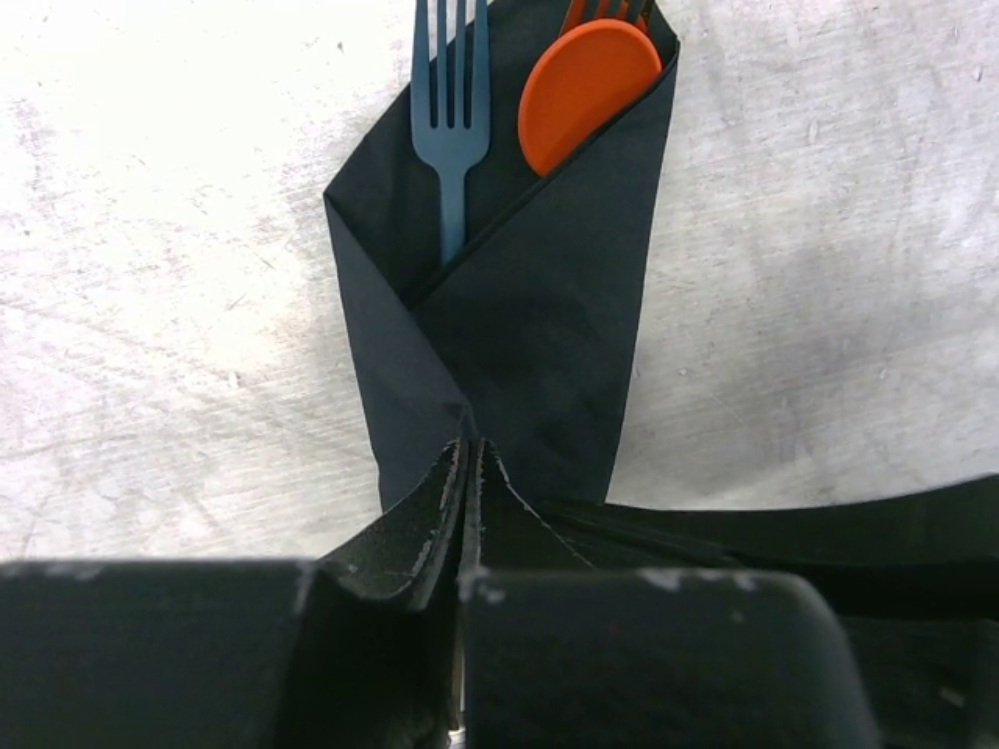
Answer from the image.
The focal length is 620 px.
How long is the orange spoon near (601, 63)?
I'd say 4.0 centimeters.

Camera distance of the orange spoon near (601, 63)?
About 16.0 centimeters from the camera.

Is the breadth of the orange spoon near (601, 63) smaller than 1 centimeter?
Nope

